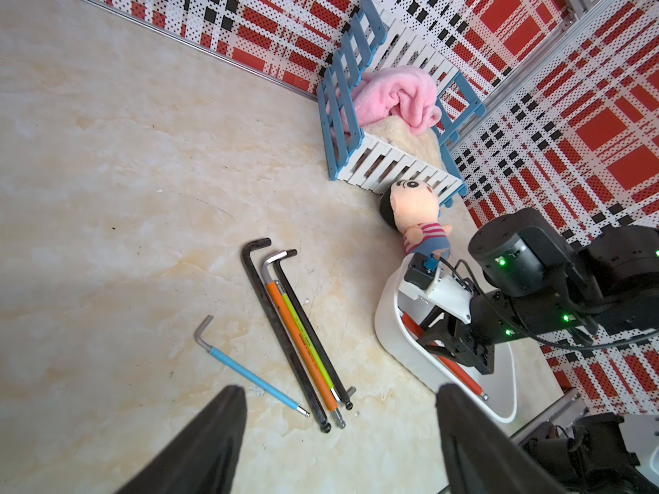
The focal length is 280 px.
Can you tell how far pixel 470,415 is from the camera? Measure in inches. 3.0
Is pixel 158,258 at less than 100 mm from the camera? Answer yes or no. No
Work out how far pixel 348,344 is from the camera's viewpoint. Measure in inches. 15.0
